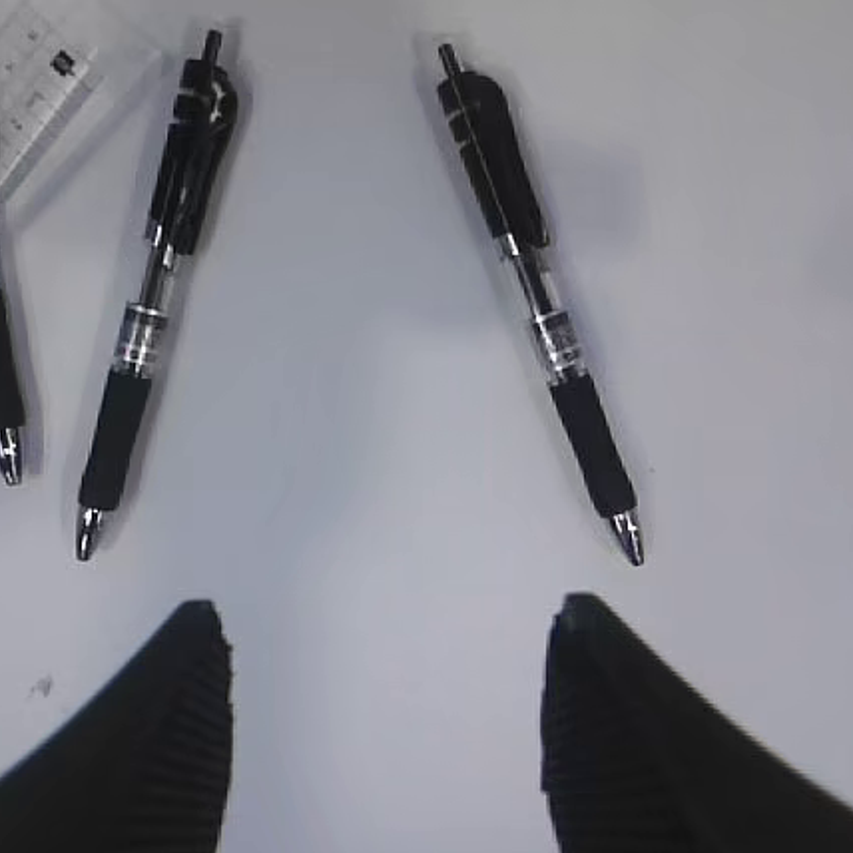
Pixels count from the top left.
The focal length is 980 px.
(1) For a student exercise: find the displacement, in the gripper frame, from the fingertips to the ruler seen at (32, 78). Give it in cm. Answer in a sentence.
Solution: It needs 8.6 cm to the left, 4.9 cm up and 17.0 cm forward.
